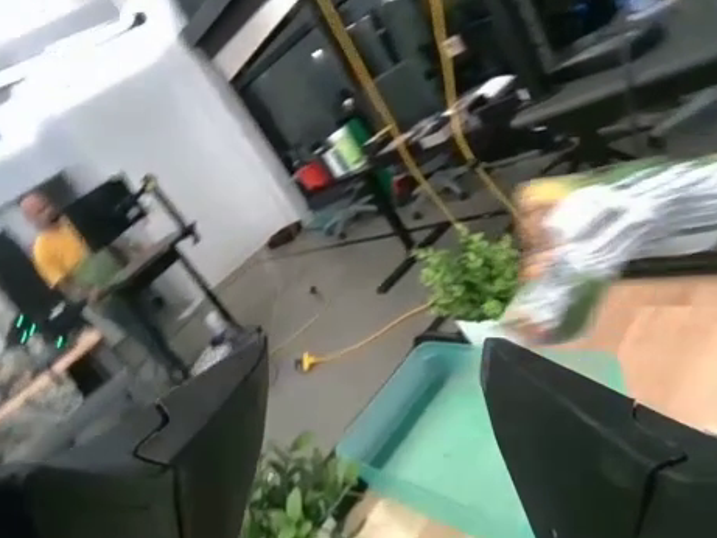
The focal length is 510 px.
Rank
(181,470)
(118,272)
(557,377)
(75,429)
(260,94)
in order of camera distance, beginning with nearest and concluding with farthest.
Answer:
(181,470) < (557,377) < (75,429) < (118,272) < (260,94)

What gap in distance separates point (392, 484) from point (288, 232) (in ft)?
16.87

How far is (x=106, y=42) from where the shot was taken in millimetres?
4252

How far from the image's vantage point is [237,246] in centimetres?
520.9

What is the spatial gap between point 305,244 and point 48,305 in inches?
103.22

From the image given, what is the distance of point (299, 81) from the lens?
4622 mm

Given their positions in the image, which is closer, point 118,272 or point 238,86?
point 118,272

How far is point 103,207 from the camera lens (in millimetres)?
2893

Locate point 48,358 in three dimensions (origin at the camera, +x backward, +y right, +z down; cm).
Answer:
(-258.8, -167.4, 48.3)

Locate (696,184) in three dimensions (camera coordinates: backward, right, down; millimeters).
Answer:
(-164, 105, -27)

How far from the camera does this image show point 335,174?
2.83m

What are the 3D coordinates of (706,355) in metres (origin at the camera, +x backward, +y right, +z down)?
(-0.497, 0.329, 0.082)

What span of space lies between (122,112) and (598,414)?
5095 millimetres

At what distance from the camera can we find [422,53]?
3877 mm

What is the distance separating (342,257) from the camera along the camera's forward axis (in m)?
4.25

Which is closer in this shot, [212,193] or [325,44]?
[325,44]

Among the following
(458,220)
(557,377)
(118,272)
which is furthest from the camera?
(458,220)

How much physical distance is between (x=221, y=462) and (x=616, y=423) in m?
0.05

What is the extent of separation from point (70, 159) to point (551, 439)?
4954 mm

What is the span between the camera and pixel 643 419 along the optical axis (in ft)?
0.23

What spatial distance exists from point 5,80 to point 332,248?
9.668 feet

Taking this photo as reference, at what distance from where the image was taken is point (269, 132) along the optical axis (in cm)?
518.4

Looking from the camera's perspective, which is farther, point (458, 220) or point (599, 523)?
point (458, 220)
